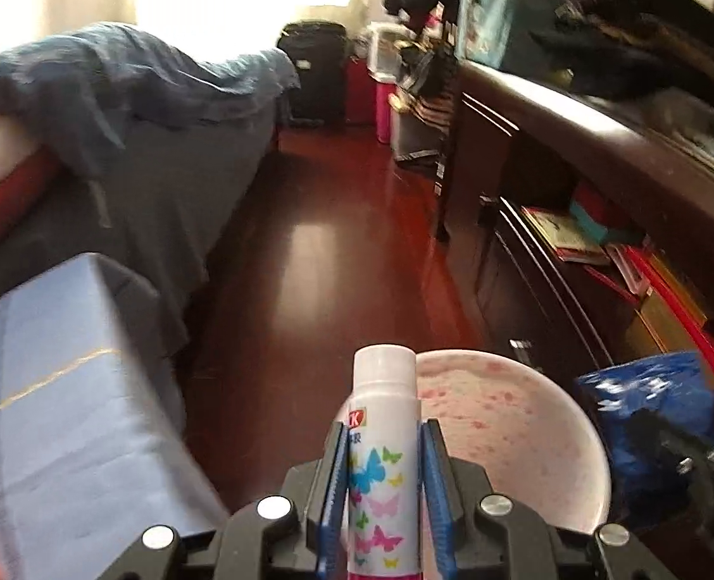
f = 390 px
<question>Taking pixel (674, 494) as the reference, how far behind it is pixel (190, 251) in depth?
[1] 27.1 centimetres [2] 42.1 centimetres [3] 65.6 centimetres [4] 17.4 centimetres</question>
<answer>[3]</answer>
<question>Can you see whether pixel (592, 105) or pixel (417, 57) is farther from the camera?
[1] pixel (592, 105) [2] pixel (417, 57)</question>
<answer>[2]</answer>
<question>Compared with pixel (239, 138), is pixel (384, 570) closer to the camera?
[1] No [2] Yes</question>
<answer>[2]</answer>
